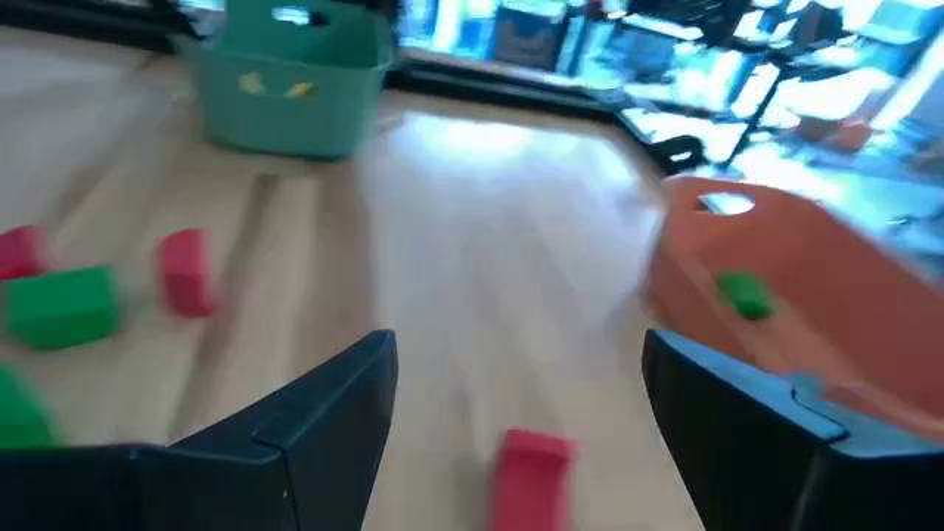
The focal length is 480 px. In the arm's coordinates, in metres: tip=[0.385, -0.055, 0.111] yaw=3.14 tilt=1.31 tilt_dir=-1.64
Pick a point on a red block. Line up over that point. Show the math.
Red block: pixel (536, 456)
Spot straight below the gripper: below the image
Error right in the image ≈ 0.036 m
Error up in the image ≈ 0.038 m
Image right, in the arm's axes = (cos(yaw), sin(yaw)) = (cos(3.14), sin(3.14)) = (-1.000, 0.002)
Image up, in the arm's axes = (-sin(yaw), cos(yaw)) = (-0.002, -1.000)
Move = error right × image right + error up × image up = 0.036 × (-1.000, 0.002) + 0.038 × (-0.002, -1.000) = (-0.036, -0.038) m
Goal = tip + move = (0.385, -0.055) + (-0.036, -0.038) = (0.349, -0.093) m
Distance to move = √((-0.036)² + (-0.038)²) = 0.052 m
Lined up already (within 0.02 m)? 0.052 ≥ 0.02, so no
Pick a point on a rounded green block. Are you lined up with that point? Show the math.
Rounded green block: pixel (64, 310)
Spot straight below the gripper: below the image
Error right in the image ≈ -0.173 m
Error up in the image ≈ 0.080 m
Image right, in the arm's axes = (cos(yaw), sin(yaw)) = (cos(3.14), sin(3.14)) = (-1.000, 0.002)
Image up, in the arm's axes = (-sin(yaw), cos(yaw)) = (-0.002, -1.000)
Move = error right × image right + error up × image up = -0.173 × (-1.000, 0.002) + 0.080 × (-0.002, -1.000) = (0.173, -0.080) m
Goal = tip + move = (0.385, -0.055) + (0.173, -0.080) = (0.558, -0.135) m
Distance to move = √(0.173² + (-0.080)²) = 0.191 m
Lined up (within 0.02 m)? 0.191 ≥ 0.02, so no
